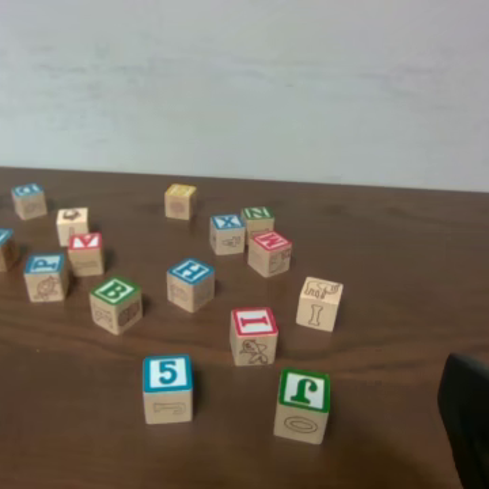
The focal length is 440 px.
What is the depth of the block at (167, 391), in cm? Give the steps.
Actual size ≈ 4.1 cm
Edges: (167, 356), (167, 423)
Size in pixels = 423 - 356 = 67 px
Distance from the camera = focal length · actual size / size in pixels = 440 · 4.1 / 67 = 26.9 cm
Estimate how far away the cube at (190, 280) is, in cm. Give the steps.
Actual size ≈ 4.5 cm
Edges: (190, 258), (190, 311)
Size in pixels = 311 - 258 = 53 px
Distance from the camera = focal length · actual size / size in pixels = 440 · 4.5 / 53 = 37.4 cm
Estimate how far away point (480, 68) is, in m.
0.510
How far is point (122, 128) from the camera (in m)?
0.598
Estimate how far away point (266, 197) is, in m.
0.566
